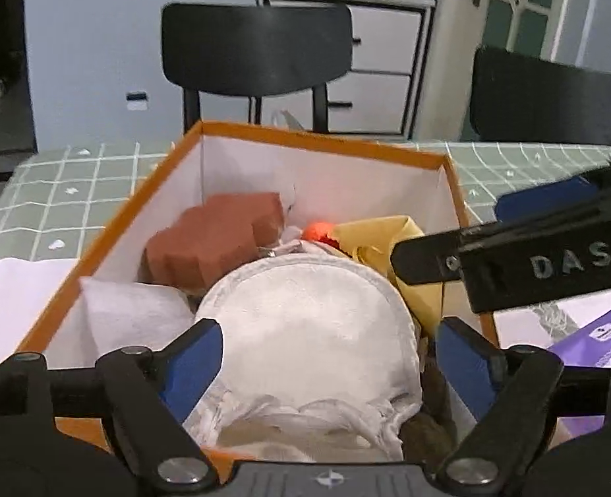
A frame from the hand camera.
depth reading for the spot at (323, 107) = 105.3 cm.
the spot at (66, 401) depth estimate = 8.9 cm.
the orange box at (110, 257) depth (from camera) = 27.0 cm.
